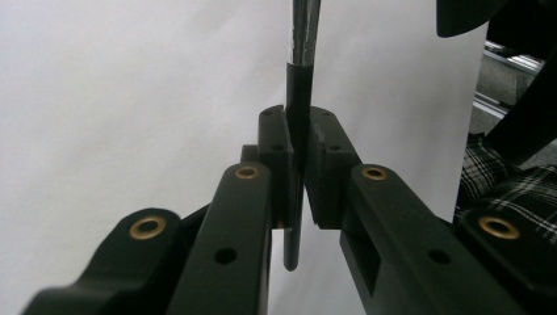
Query: What's the z-distance of point column 179, row 198 from the camera? Round it. Write numbers in words.
Result: Seventeen centimetres.
Query: What depth would a depth sensor at the camera report for point column 75, row 172? Round it. Write numbers in words.
Result: Seventeen centimetres.
Query: Now find how far point column 76, row 84 is from point column 251, row 179. Round it. Write numbers in words.
Result: Nineteen centimetres.
Query: So how far away from us is point column 76, row 84 in this picture? Round it. Write numbers in words.
Result: Twenty centimetres.
Query: Point column 357, row 49 or point column 229, row 188, farther from camera?
Result: Point column 357, row 49.
Query: Looking at this photo, is point column 84, row 117 or point column 251, row 179 farther from where the picture was taken?
Result: Point column 84, row 117.
Query: How far is point column 229, row 188 to point column 357, row 49? Round it. Write numbers in words.
Result: Twenty-four centimetres.
